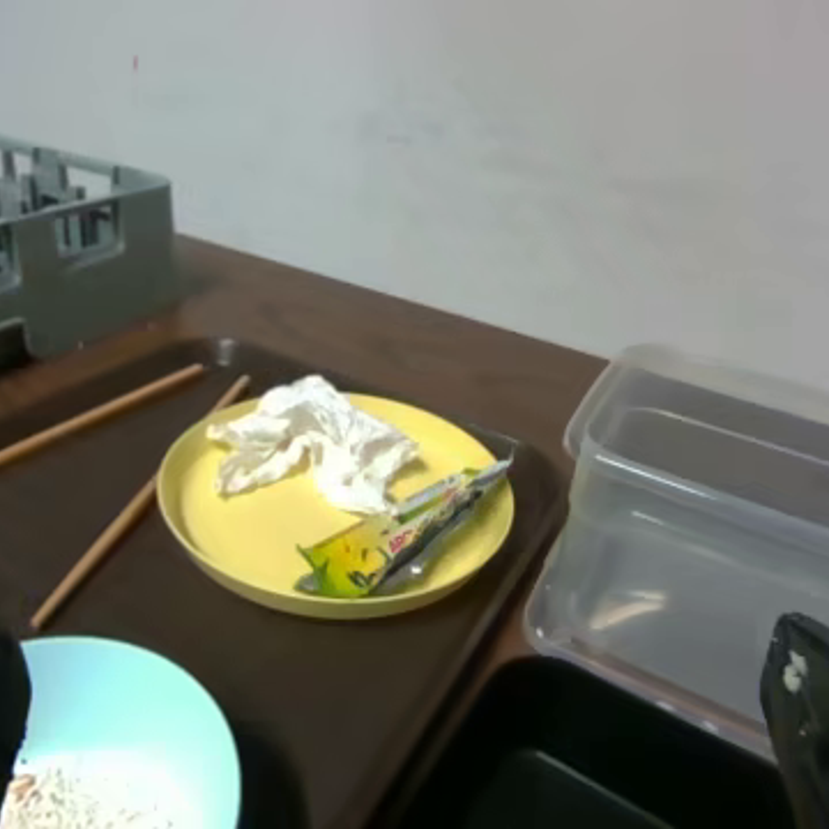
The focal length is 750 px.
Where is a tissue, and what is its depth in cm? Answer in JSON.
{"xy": [307, 424], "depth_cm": 43.3}
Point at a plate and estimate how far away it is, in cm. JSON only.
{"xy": [240, 533], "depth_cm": 37.6}
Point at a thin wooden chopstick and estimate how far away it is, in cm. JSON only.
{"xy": [123, 521], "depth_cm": 37.0}
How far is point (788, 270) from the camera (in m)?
0.526
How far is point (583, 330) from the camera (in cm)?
61.8
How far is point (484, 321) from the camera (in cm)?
66.2
